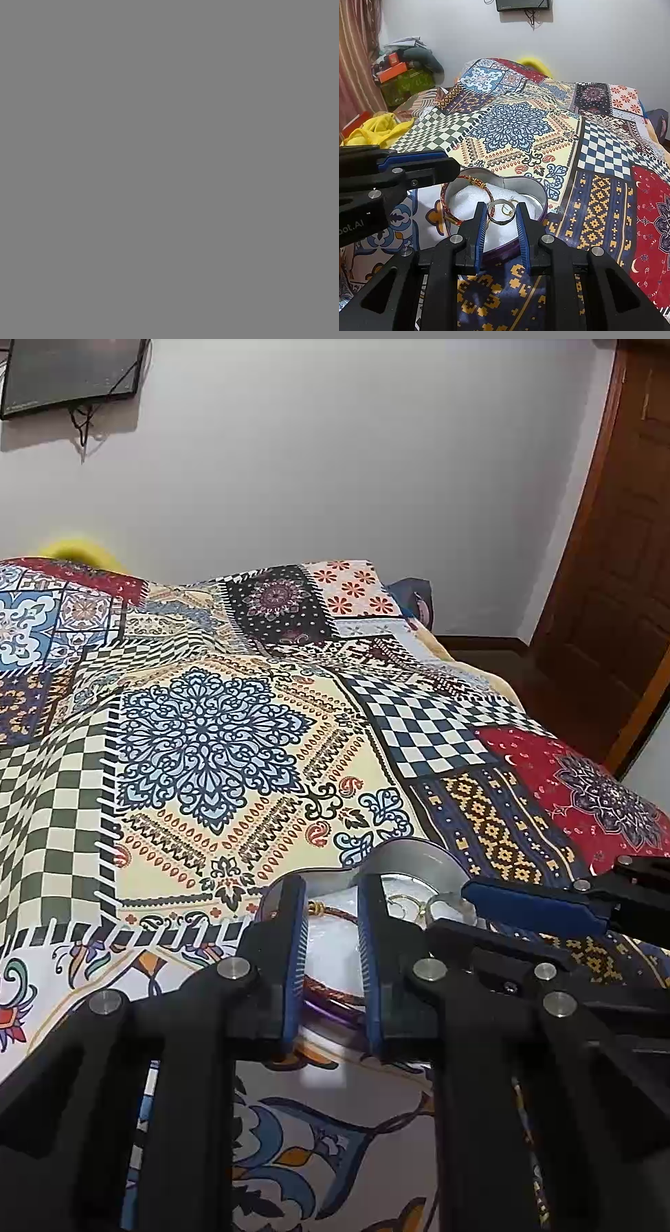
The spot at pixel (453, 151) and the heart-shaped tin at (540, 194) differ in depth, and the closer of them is the heart-shaped tin at (540, 194).
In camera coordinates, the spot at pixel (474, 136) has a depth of 25.9 centimeters.
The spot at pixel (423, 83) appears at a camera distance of 134.0 centimeters.
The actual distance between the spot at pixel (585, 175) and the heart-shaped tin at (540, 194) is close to 8.2 centimeters.
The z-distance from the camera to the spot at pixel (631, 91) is 45.6 centimeters.
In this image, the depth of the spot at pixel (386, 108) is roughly 139.2 centimeters.
